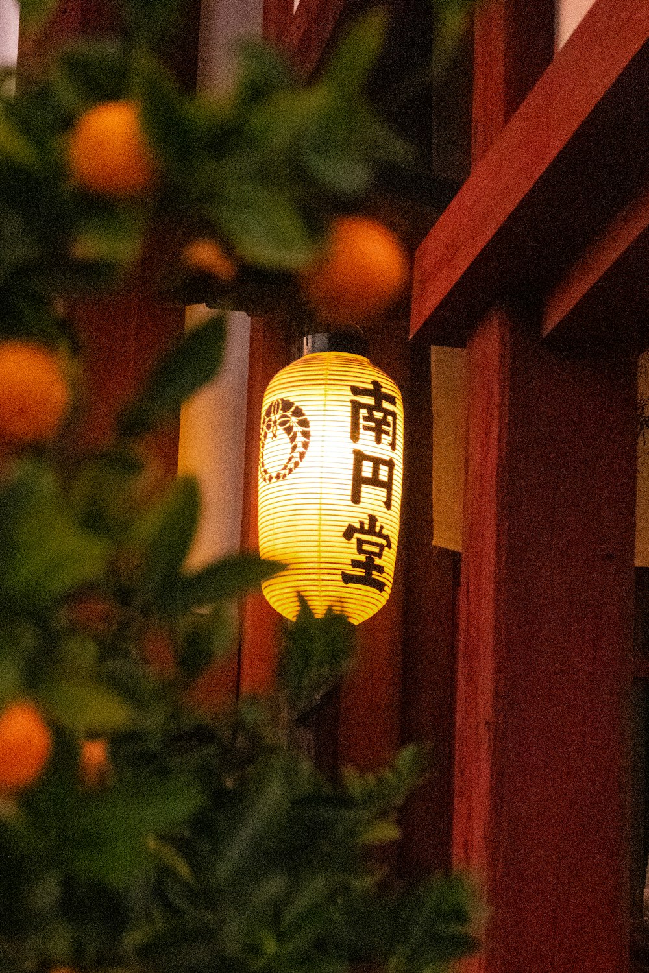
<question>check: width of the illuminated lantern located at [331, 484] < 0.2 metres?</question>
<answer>no</answer>
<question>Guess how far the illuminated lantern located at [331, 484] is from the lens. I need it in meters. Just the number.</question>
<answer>2.62</answer>
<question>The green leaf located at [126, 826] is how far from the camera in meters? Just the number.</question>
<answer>1.07</answer>
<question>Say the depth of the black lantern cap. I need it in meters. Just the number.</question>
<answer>2.71</answer>
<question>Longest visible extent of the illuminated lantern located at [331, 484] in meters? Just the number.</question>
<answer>0.47</answer>
